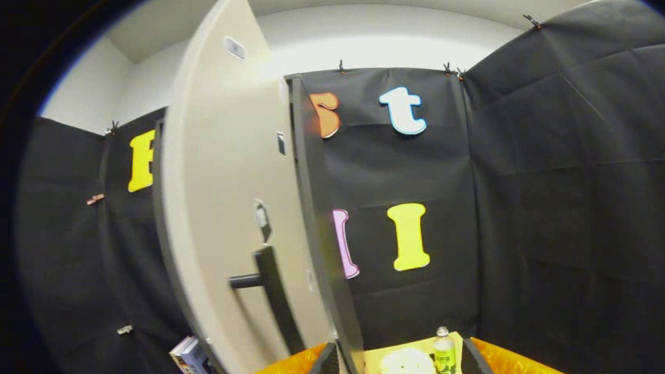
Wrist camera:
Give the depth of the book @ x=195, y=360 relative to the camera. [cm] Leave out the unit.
53.8
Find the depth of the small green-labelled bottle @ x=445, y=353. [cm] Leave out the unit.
49.9
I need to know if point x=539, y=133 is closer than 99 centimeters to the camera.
Yes.
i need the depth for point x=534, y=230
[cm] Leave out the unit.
70.6
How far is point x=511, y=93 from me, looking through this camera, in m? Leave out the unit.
0.783
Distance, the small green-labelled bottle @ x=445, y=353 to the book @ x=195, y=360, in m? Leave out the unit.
0.738
